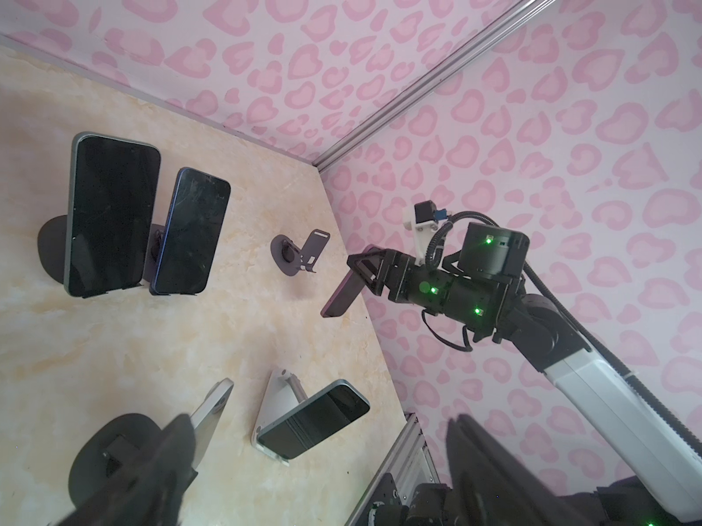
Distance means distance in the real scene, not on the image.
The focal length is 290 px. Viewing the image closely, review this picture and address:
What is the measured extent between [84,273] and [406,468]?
2.354ft

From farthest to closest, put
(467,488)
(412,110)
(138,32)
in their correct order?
(412,110), (138,32), (467,488)

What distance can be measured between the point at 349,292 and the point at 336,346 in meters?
0.174

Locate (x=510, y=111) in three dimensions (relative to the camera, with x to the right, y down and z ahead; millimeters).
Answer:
(352, -318, 704)

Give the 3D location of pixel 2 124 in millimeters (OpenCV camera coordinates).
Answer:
(-369, -137, 273)

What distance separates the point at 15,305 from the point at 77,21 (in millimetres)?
344

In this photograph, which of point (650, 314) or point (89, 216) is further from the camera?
point (650, 314)

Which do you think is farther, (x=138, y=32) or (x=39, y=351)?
(x=138, y=32)

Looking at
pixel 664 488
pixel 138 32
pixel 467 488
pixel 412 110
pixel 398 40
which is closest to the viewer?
pixel 467 488

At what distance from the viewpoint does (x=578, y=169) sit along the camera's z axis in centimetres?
65.7

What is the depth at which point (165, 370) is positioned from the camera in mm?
330

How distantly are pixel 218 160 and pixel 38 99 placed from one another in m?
0.249

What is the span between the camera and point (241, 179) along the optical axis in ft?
1.864

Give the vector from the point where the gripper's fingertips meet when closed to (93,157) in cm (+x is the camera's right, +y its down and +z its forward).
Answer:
(-20.3, -13.3, 12.9)

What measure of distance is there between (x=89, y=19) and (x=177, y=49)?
109 mm

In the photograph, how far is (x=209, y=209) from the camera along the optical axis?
0.354 metres

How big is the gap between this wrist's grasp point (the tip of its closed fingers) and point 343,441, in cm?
52.3

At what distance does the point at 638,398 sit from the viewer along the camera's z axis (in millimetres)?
339

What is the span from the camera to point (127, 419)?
0.921 ft

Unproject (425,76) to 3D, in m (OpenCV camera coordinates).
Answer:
(0.178, -0.430, 0.750)

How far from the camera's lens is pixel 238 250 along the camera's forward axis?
1.619 feet

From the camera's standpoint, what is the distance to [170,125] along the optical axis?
0.460 meters

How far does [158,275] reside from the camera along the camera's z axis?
324 millimetres

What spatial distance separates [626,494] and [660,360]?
362 mm

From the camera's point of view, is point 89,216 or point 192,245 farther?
point 192,245

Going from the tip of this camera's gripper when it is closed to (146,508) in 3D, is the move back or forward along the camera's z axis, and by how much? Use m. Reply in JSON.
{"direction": "back", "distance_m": 0.029}

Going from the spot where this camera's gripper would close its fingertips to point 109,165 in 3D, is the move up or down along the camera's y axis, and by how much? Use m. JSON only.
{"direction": "up", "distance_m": 0.131}
